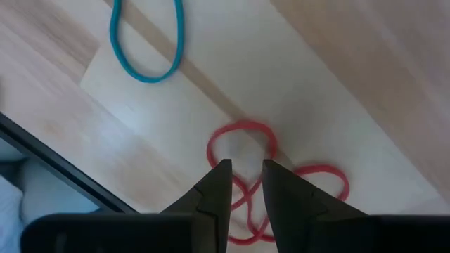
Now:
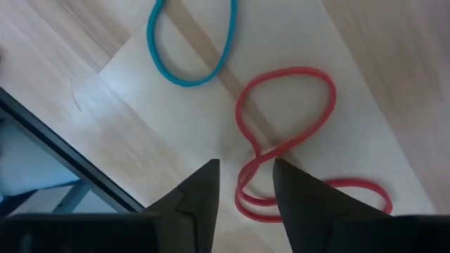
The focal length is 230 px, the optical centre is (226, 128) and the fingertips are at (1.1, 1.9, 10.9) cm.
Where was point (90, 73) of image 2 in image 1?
[74, 87]
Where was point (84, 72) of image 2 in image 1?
[70, 88]
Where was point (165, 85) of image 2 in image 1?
[136, 85]
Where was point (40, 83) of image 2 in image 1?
[36, 104]
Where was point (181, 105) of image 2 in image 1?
[153, 101]
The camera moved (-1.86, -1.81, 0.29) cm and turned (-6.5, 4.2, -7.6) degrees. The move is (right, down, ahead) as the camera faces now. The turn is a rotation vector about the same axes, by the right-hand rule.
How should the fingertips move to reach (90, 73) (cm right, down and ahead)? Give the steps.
Same point in image 1: (74, 87)
Lens distortion: small
Corrected for the turn = (74, 87) rotated by (6.5, -4.2, 7.6) degrees = (52, 33)
Parallax in y = 33 - 73 = -40 px
Pixels from centre = 33 - 128 = -95 px
Depth = (focal length * move down - pixels from centre * move ahead) / parallax = (230 * (-1.81) - (-95) * 0.29) / (-40) = (-416.3 - (-27.55)) / (-40) = -388.75 / (-40) = 9.7 cm
Right of the camera = (x - centre x) * depth / focal length = (90 - 226) * 9.7 / 230 = -5.7 cm
Down from the camera = (y - centre y) * depth / focal length = (73 - 128) * 9.7 / 230 = -2.3 cm
From the fingertips = (right, down, depth) - fingertips = (-5.7, -2.3, 9.7) - (1.1, 1.9, 10.9) = (-6.8, -4.2, -1.2) cm
Would the fingertips close on that exact spot? no
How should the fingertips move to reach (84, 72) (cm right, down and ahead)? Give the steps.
Same point in image 1: (70, 88)
Lens distortion: small
Corrected for the turn = (70, 88) rotated by (6.5, -4.2, 7.6) degrees = (47, 34)
Parallax in y = 34 - 72 = -38 px
Pixels from centre = 34 - 128 = -94 px
Depth = (focal length * move down - pixels from centre * move ahead) / parallax = (230 * (-1.81) - (-94) * 0.29) / (-38) = (-416.3 - (-27.26)) / (-38) = -389.04 / (-38) = 10.2 cm
Right of the camera = (x - centre x) * depth / focal length = (84 - 226) * 10.2 / 230 = -6.3 cm
Down from the camera = (y - centre y) * depth / focal length = (72 - 128) * 10.2 / 230 = -2.5 cm
From the fingertips = (right, down, depth) - fingertips = (-6.3, -2.5, 10.2) - (1.1, 1.9, 10.9) = (-7.4, -4.4, -0.7) cm
Would the fingertips close on that exact spot? no
